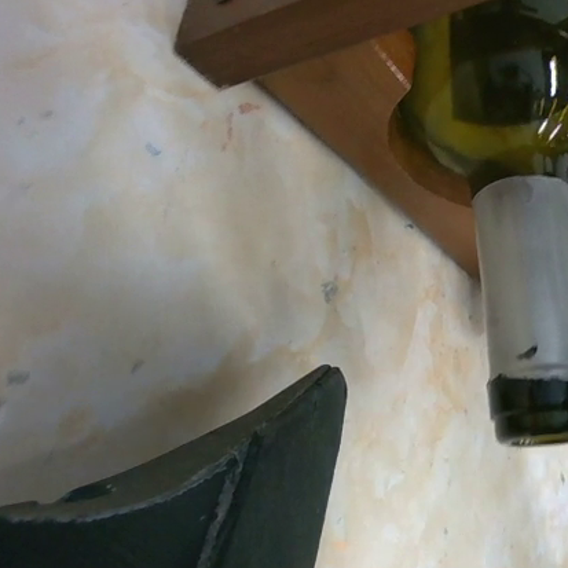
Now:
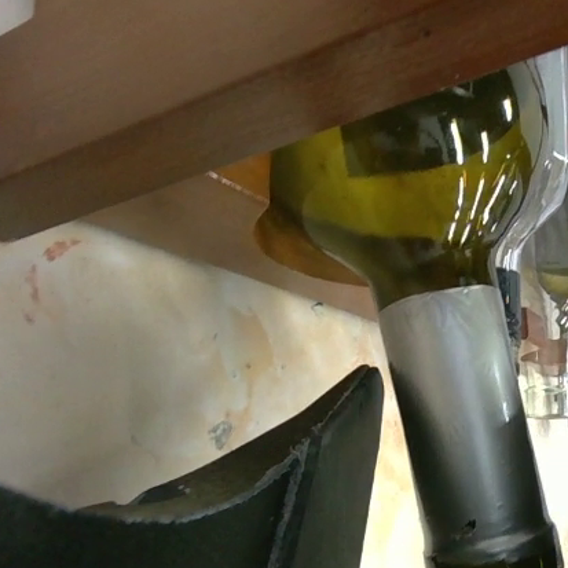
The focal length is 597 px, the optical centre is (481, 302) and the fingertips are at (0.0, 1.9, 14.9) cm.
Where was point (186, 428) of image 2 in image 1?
[308, 274]
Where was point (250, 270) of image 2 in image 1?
[368, 173]
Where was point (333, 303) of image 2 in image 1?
[422, 228]
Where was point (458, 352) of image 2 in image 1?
[537, 224]
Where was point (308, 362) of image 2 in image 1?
[397, 267]
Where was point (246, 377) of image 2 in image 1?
[352, 257]
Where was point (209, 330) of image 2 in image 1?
[331, 209]
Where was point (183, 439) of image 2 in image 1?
[305, 281]
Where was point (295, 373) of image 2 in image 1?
[385, 271]
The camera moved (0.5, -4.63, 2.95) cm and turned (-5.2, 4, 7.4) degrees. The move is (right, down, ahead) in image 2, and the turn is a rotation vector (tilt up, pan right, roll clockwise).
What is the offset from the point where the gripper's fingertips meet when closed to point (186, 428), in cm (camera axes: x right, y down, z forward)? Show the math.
Match in image 1: (308, 274)
Lens distortion: small
With the camera's turn undone = (308, 274) rotated by (5.2, -4, -7.4) degrees = (255, 244)
Disparity in y = 244 − 428 = -184 px
Pixels from centre = 244 − 302 = -58 px
Depth = (focal length × move down − pixels from centre × move ahead) ÷ disparity = (597 × (-4.63) − (-58) × 2.95) ÷ (-184) = (-2764.11 − (-171.1)) ÷ (-184) = -2593.01 ÷ (-184) = 14.1 cm
Right of the camera = (x − centre x) × depth ÷ focal length = (186 − 481) × 14.1 ÷ 597 = -7.0 cm
Down from the camera = (y − centre y) × depth ÷ focal length = (428 − 302) × 14.1 ÷ 597 = 3.0 cm
From the fingertips = (right, down, depth) − fingertips = (-7.0, 3.0, 14.1) − (0.0, 1.9, 14.9) = (-7.0, 1.1, -0.8) cm
If I closed now, would that point be between the fingertips? no
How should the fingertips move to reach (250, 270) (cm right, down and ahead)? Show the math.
Match in image 1: (368, 173)
Lens distortion: small
With the camera's turn undone = (368, 173) rotated by (5.2, -4, -7.4) degrees = (301, 132)
Disparity in y = 132 − 270 = -138 px
Pixels from centre = 132 − 302 = -170 px
Depth = (focal length × move down − pixels from centre × move ahead) ÷ disparity = (597 × (-4.63) − (-170) × 2.95) ÷ (-138) = (-2764.11 − (-501.5)) ÷ (-138) = -2262.61 ÷ (-138) = 16.4 cm
Right of the camera = (x − centre x) × depth ÷ focal length = (250 − 481) × 16.4 ÷ 597 = -6.3 cm
Down from the camera = (y − centre y) × depth ÷ focal length = (270 − 302) × 16.4 ÷ 597 = -0.9 cm
From the fingertips = (right, down, depth) − fingertips = (-6.3, -0.9, 16.4) − (0.0, 1.9, 14.9) = (-6.3, -2.8, 1.5) cm
If I closed now, would that point be between the fingertips? no
